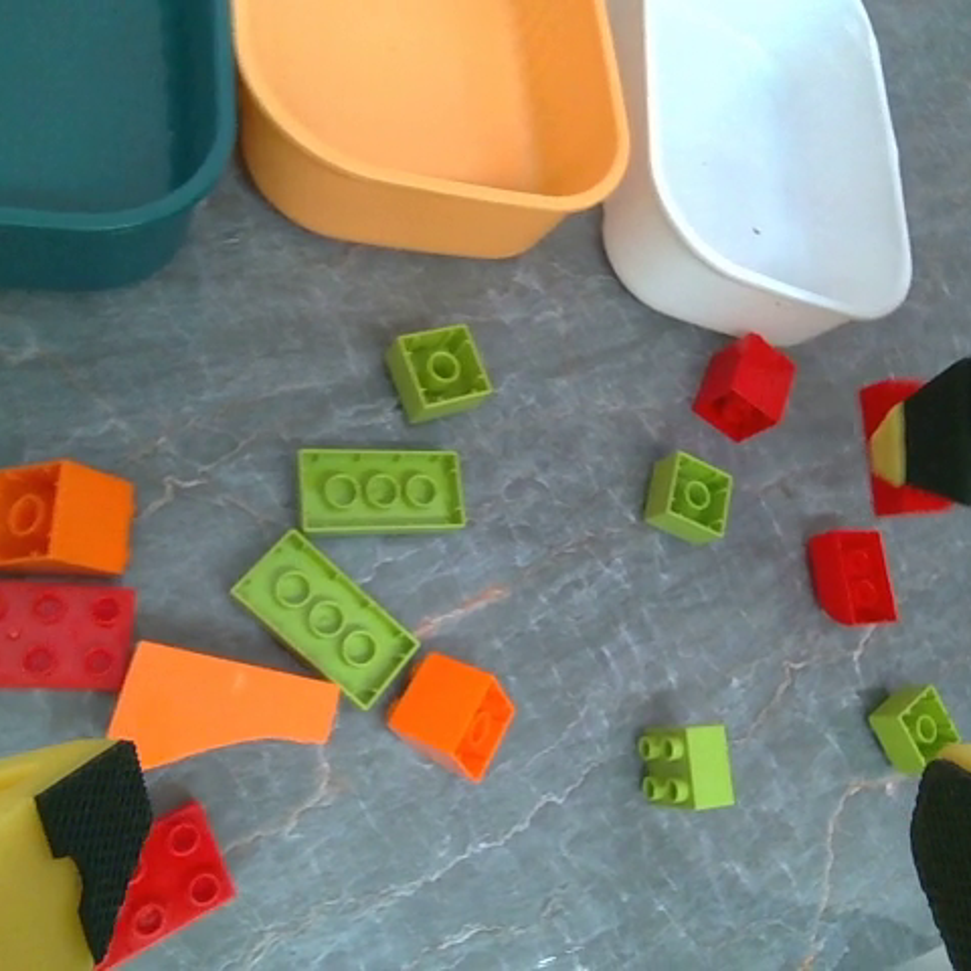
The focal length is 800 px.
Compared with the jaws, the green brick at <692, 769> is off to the right.
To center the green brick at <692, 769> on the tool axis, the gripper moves 6 cm to the right and 16 cm down.
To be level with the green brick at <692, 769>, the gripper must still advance 16 cm.
